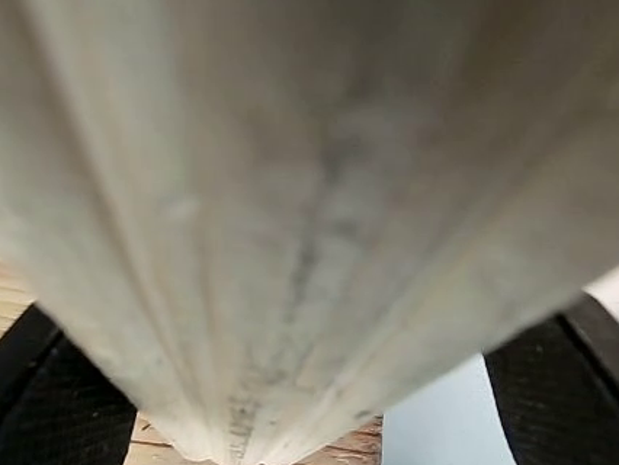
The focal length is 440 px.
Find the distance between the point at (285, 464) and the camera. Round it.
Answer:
0.11 m
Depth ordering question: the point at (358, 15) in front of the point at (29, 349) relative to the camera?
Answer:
yes
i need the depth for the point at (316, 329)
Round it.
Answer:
0.06 m
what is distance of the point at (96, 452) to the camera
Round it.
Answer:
0.07 m
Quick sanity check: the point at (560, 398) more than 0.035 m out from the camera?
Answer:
yes
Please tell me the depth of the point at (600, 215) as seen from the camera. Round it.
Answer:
0.05 m
